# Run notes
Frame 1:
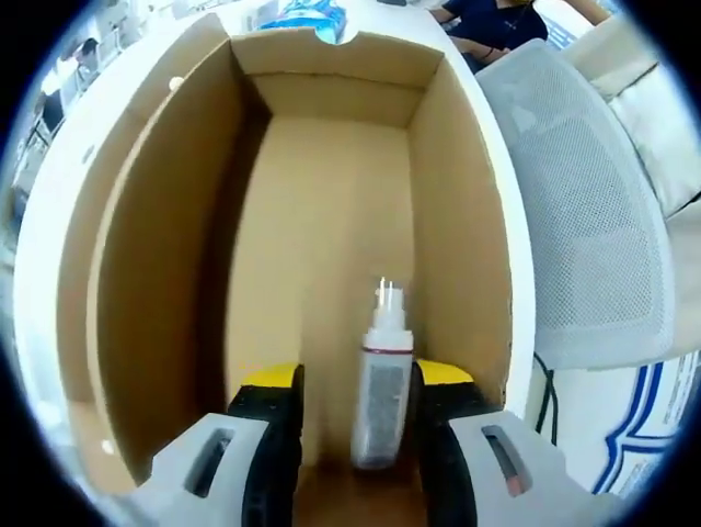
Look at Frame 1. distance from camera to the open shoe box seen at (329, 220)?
The camera is separated from the open shoe box seen at (329, 220) by 15.4 centimeters.

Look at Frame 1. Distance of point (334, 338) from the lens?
In camera coordinates, point (334, 338) has a depth of 13.9 centimeters.

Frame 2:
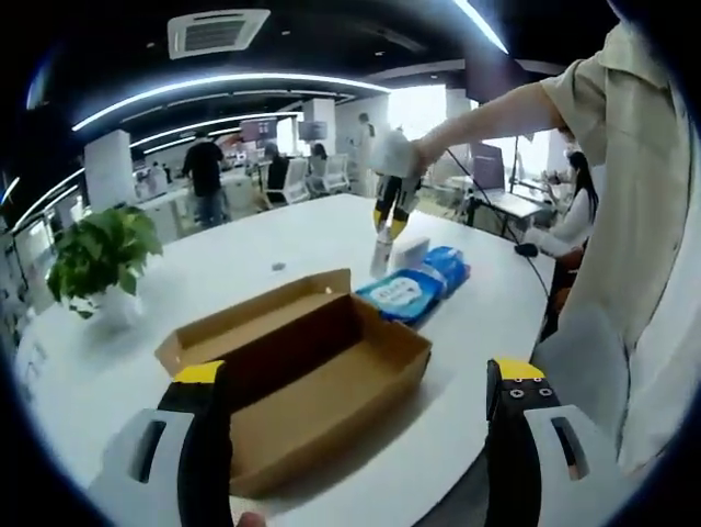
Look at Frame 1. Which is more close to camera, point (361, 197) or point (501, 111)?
Of point (361, 197) and point (501, 111), the camera is closer to point (361, 197).

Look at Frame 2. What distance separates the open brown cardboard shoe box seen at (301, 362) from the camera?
The range from the camera to the open brown cardboard shoe box seen at (301, 362) is 32.0 centimeters.

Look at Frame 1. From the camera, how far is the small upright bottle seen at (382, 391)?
In camera coordinates, the small upright bottle seen at (382, 391) has a depth of 8.9 centimeters.

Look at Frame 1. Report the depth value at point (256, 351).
Looking through the camera, point (256, 351) is about 12.8 centimeters away.

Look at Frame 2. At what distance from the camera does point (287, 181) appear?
The camera sees point (287, 181) at a depth of 250.1 centimeters.

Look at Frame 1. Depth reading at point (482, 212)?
The range from the camera to point (482, 212) is 8.8 centimeters.

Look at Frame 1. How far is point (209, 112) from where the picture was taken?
By my estimate, point (209, 112) is 10.2 centimeters from the camera.

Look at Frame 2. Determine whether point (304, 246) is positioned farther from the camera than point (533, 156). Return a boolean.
False

